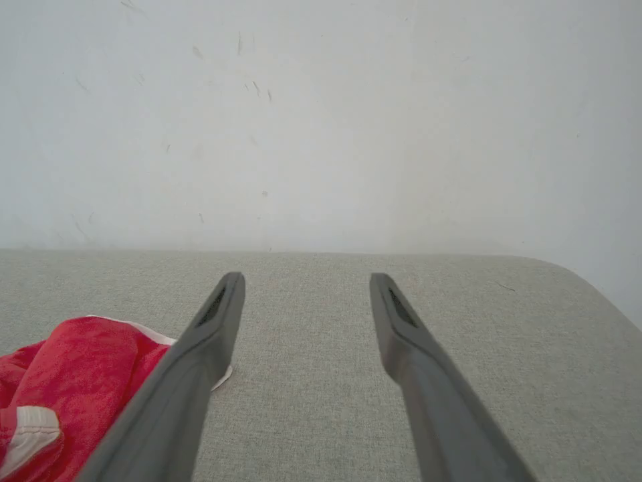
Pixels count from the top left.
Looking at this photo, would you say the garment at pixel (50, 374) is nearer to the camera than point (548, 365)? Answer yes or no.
yes
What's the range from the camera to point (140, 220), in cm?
60.3 cm
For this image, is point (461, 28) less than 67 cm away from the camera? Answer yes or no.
yes
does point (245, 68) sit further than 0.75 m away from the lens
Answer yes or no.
no
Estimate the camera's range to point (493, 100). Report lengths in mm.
449 mm
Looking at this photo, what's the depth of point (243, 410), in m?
0.236 m
